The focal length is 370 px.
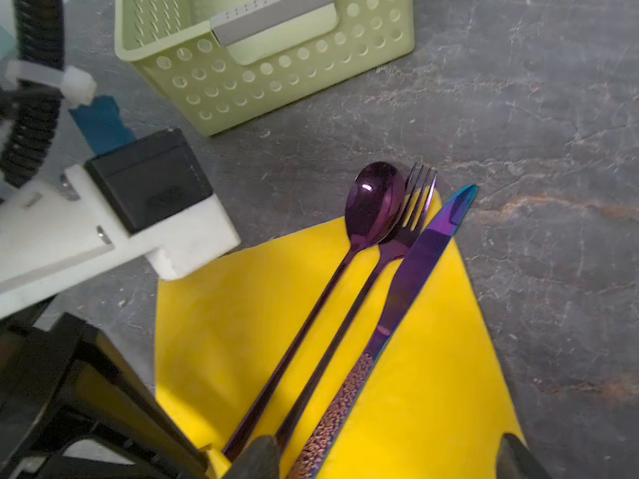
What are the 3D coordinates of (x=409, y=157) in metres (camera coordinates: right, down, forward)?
(0.067, -0.056, 0.266)

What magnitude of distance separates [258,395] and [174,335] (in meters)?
0.074

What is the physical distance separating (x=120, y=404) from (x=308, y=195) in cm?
16.8

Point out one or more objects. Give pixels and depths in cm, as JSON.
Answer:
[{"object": "table", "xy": [582, 105], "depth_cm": 23.7}, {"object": "paper napkin", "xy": [428, 392], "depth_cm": 19.3}, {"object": "pale green basket", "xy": [267, 77], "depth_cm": 29.8}, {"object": "knife", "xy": [417, 266], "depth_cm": 22.5}]

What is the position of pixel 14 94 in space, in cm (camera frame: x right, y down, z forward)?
(-7.5, -3.4, 11.1)

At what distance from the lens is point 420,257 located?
0.227 metres

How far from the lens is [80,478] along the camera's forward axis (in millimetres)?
167

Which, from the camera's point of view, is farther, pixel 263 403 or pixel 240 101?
pixel 240 101

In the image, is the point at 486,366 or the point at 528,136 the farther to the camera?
the point at 528,136

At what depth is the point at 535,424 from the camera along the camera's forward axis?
6.70 inches

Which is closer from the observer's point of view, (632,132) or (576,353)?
(576,353)

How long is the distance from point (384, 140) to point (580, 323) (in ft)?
0.578

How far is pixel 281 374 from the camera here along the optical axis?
22.6 centimetres

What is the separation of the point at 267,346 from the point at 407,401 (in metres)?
0.091

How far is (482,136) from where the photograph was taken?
0.253 metres

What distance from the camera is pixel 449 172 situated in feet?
0.821

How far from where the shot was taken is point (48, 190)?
141 mm

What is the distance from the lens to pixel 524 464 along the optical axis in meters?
0.071
